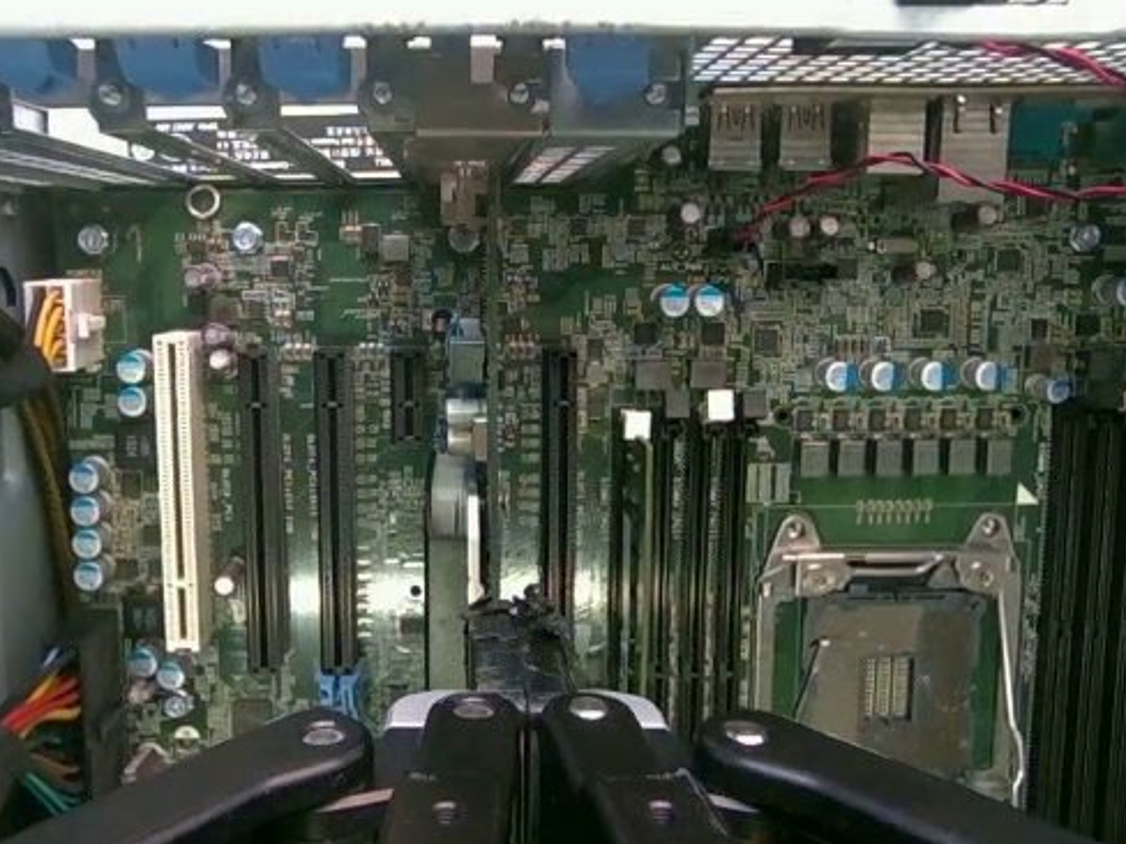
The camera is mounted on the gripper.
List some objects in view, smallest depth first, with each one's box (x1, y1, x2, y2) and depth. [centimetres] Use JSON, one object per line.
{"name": "white power connector", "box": [23, 277, 106, 374], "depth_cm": 22.9}
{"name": "white expansion slot", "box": [152, 332, 212, 650], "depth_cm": 23.5}
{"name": "blue capacitor", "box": [115, 348, 152, 385], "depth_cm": 24.1}
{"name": "blue capacitor", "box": [115, 385, 150, 420], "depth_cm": 24.2}
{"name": "blue capacitor", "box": [67, 457, 108, 496], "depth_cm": 24.3}
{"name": "blue capacitor", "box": [69, 493, 111, 528], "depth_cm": 24.4}
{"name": "blue capacitor", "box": [1024, 374, 1075, 406], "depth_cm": 24.4}
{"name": "blue capacitor", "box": [72, 556, 113, 593], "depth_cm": 24.5}
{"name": "black memory slot", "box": [540, 348, 577, 620], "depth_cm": 24.6}
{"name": "black memory slot", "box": [314, 351, 360, 671], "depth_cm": 24.7}
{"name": "black expansion slot", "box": [390, 348, 434, 445], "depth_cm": 24.8}
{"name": "blue capacitor", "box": [127, 646, 159, 680], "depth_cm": 24.9}
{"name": "black memory slot", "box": [238, 351, 291, 671], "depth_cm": 25.0}
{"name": "black memory slot", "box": [708, 424, 748, 715], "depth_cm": 25.1}
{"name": "black memory slot", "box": [607, 434, 637, 692], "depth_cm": 25.2}
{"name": "black memory slot", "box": [641, 417, 678, 708], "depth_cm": 25.5}
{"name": "black memory slot", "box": [671, 420, 715, 733], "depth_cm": 25.8}

